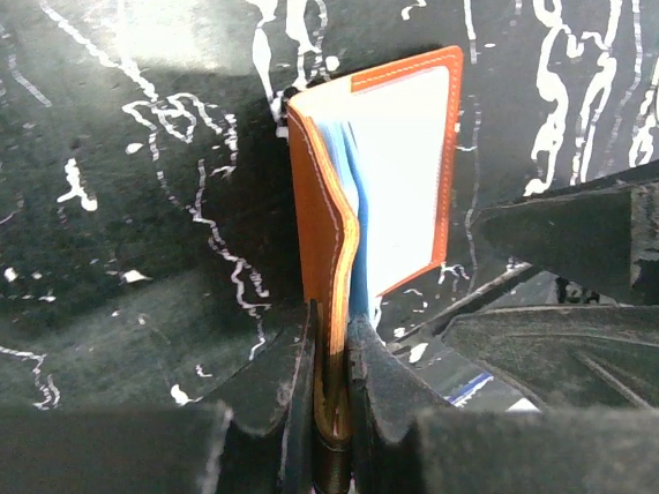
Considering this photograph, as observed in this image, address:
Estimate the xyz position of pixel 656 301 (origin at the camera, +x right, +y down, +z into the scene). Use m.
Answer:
(0.122, 0.020, 0.181)

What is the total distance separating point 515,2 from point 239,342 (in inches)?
7.16

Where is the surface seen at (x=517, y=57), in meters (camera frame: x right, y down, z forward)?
(0.085, -0.085, 0.223)

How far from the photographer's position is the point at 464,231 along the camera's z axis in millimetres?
256

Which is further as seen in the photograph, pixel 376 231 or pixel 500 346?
pixel 376 231

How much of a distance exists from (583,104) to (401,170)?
133mm

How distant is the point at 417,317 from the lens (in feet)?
0.867

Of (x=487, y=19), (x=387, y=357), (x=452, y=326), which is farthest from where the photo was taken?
(x=487, y=19)

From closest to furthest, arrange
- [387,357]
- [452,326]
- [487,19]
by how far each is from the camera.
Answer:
[387,357]
[452,326]
[487,19]

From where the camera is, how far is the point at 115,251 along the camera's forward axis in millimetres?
158

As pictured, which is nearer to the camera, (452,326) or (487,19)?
(452,326)

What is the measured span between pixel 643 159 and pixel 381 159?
0.785 ft

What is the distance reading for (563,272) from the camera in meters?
0.190

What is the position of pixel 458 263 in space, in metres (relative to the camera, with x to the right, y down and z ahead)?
(0.069, 0.009, 0.264)

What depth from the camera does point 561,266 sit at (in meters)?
0.188

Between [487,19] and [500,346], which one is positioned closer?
[500,346]

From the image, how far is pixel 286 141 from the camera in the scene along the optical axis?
17.6 centimetres

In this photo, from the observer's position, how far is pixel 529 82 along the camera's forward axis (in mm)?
234

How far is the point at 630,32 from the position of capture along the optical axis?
264mm

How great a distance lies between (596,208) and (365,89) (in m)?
0.090

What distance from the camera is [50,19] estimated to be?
0.410 ft

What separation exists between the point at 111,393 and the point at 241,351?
5.1 cm

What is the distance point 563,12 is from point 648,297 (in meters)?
0.135
